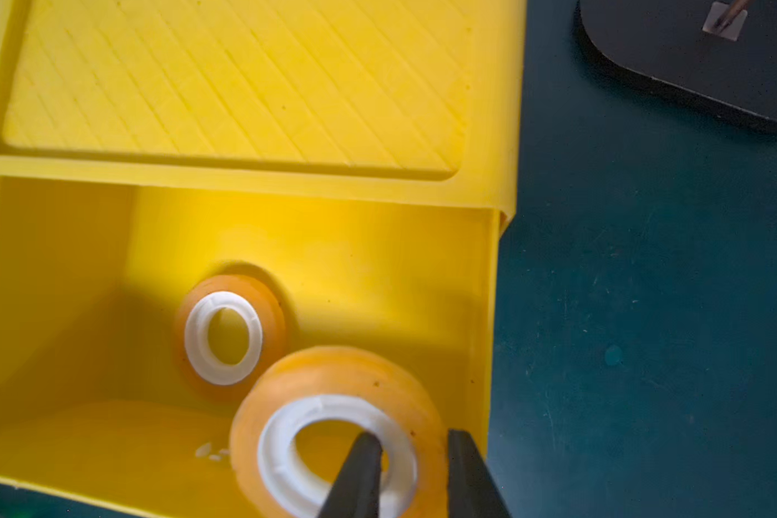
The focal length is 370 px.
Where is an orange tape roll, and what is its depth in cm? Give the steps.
Position in the image: (242, 294)
Endpoints: (185, 373), (270, 290)
Size in pixels = √((270 − 185)² + (373 − 290)²) = 119 px
Actual size ≈ 5.5 cm
Depth = focal length × actual size / size in pixels = 370 × 5.5 / 119 = 17.1 cm
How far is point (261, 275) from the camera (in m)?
0.187
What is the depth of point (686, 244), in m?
0.293
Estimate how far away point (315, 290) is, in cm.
18.4
